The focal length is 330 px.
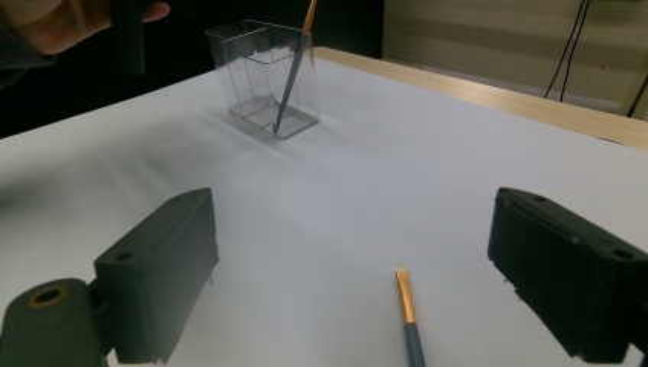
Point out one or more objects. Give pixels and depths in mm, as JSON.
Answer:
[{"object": "holder", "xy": [263, 75], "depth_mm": 326}, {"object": "brush", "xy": [410, 314], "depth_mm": 185}]

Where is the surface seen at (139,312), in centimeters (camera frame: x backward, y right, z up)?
(-6.0, -3.4, -2.4)

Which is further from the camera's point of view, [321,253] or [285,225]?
[285,225]

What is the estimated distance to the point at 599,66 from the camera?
1.14 metres

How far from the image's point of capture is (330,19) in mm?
1087

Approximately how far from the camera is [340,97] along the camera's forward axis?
43.5 cm

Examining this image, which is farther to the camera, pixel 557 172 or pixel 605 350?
pixel 557 172

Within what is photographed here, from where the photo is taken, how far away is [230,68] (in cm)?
36.9

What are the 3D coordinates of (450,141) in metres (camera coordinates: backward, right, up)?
(-0.329, 0.125, 0.041)

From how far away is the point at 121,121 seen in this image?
1.483 ft

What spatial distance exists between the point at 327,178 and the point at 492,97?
0.921 feet

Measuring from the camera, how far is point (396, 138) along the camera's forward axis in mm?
344

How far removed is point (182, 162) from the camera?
350mm

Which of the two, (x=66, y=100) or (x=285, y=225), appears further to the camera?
(x=66, y=100)

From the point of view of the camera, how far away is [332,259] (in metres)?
0.23

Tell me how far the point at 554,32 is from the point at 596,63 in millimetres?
178

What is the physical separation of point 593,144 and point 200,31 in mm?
811

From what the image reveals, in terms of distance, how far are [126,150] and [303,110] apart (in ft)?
0.69
